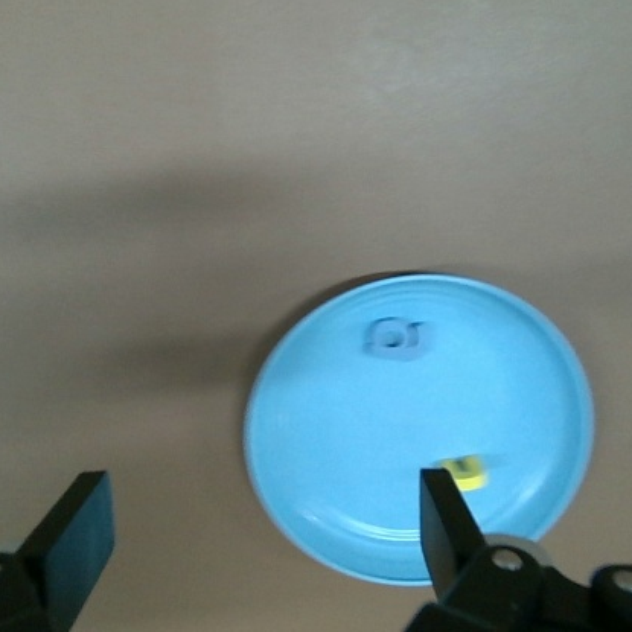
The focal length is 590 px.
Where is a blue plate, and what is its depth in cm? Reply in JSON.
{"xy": [414, 372], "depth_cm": 35.4}
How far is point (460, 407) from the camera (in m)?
0.358
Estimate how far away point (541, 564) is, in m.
0.105
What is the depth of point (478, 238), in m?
0.339
